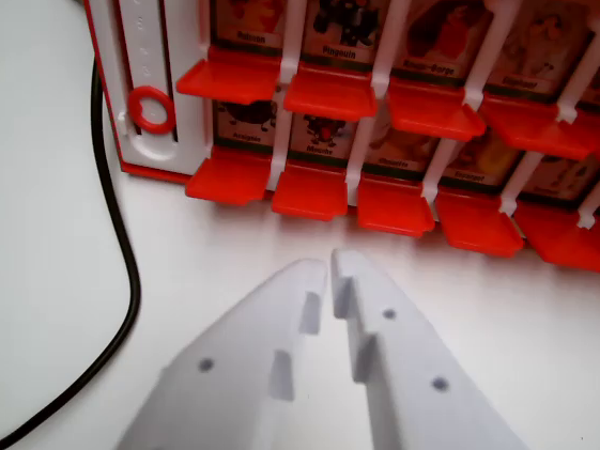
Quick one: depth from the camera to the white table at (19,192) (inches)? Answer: 6.7 in
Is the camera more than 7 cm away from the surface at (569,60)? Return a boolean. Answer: true
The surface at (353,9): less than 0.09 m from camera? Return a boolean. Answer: false
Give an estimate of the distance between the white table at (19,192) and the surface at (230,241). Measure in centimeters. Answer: 10.1 cm
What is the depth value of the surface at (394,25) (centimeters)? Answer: 11.7 cm
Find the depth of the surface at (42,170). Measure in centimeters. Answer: 17.2 cm
